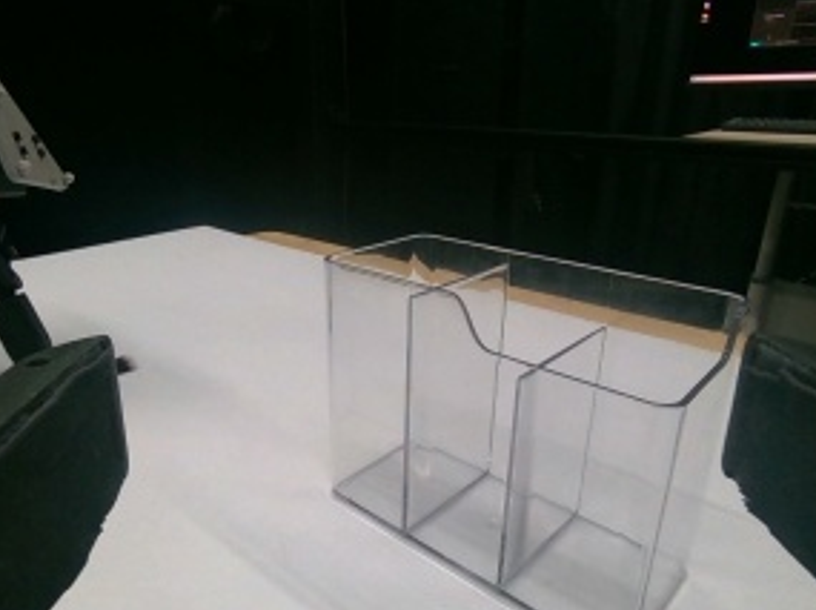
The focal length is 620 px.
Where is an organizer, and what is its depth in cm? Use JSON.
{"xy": [528, 385], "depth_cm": 17.7}
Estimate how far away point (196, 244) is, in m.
0.665
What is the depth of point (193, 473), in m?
0.275
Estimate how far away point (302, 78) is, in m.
1.539
